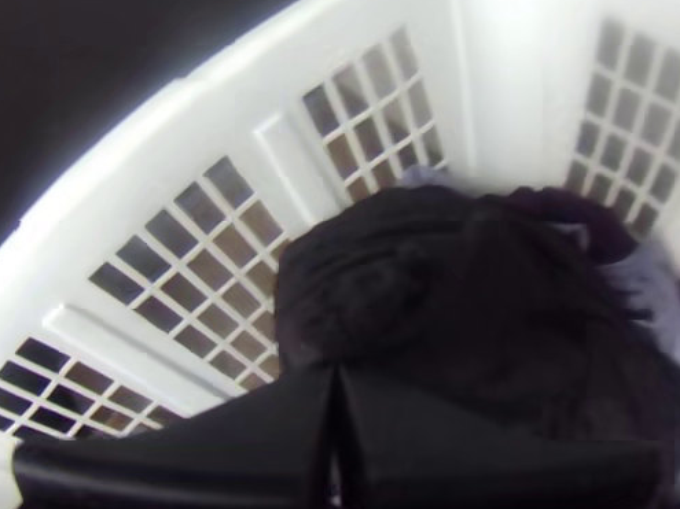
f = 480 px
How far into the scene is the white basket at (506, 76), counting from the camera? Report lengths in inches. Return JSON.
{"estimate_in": 11.7}
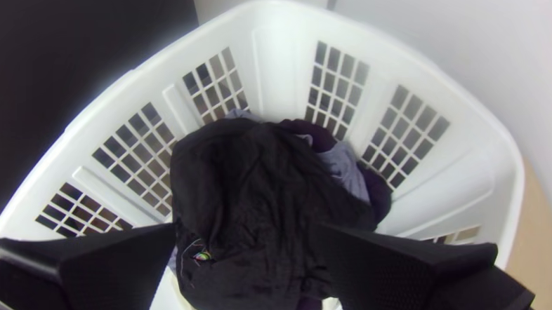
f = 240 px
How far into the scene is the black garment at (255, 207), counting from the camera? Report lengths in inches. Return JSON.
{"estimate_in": 11.2}
